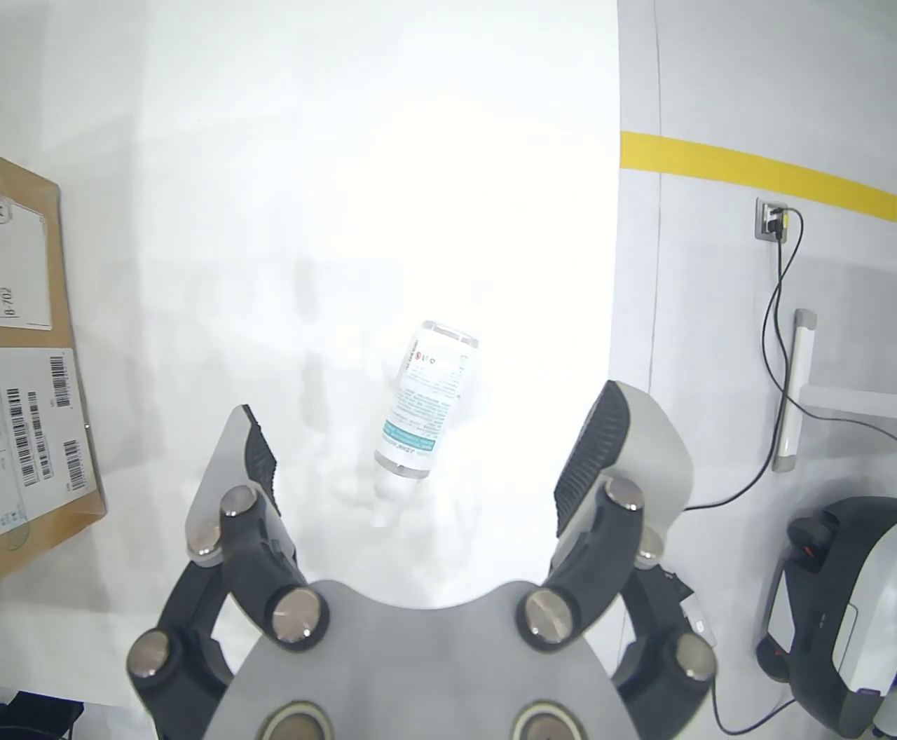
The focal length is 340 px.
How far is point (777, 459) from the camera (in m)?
0.903
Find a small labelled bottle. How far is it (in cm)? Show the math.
Pixel: (437, 366)
Endpoints: (387, 415), (441, 437)
Size in the image = √((441 − 387)² + (437 − 415)²) = 58 px
True size ≈ 3.6 cm
Distance = focal length × true size / size in the image = 340 × 3.6 / 58 = 21.1 cm
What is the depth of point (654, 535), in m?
0.076
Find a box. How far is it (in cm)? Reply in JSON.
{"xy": [66, 486], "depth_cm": 20.7}
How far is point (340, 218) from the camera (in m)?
0.229
